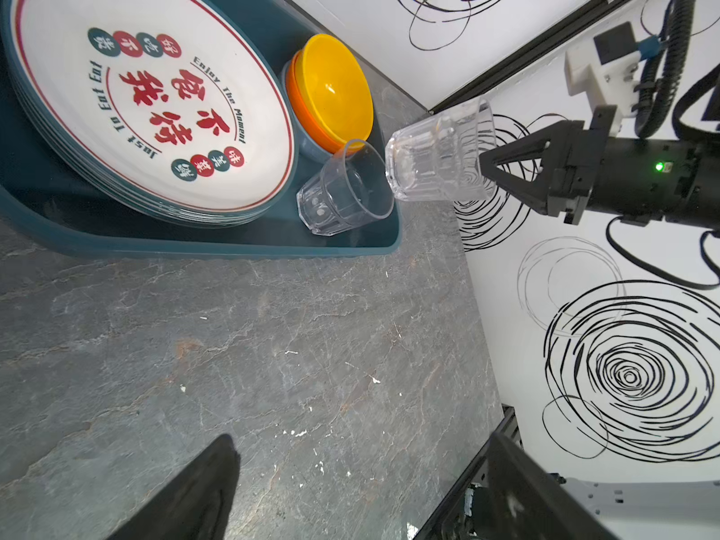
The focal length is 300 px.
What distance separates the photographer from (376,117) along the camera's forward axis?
414mm

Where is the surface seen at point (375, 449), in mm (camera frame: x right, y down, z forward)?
(19, 203, 363)

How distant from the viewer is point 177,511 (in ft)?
0.21

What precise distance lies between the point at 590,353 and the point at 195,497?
2.502ft

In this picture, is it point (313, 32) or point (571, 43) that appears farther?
point (571, 43)

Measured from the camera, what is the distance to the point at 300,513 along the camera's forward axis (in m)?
0.28

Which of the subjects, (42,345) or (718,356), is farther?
(718,356)

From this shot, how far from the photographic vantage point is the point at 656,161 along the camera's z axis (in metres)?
0.22

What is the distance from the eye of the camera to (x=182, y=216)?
0.739 ft

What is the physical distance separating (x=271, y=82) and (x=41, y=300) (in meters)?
0.26

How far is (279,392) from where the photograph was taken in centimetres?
29.0

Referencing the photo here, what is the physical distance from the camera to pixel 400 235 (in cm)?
38.3

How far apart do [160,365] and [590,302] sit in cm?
73.9

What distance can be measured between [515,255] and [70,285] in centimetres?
75.7

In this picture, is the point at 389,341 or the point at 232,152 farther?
the point at 389,341

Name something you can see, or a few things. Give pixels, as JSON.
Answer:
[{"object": "clear cup", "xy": [439, 154]}]

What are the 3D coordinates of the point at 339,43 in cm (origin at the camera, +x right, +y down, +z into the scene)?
(-2.3, -24.2, 35.0)

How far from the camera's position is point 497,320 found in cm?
73.3
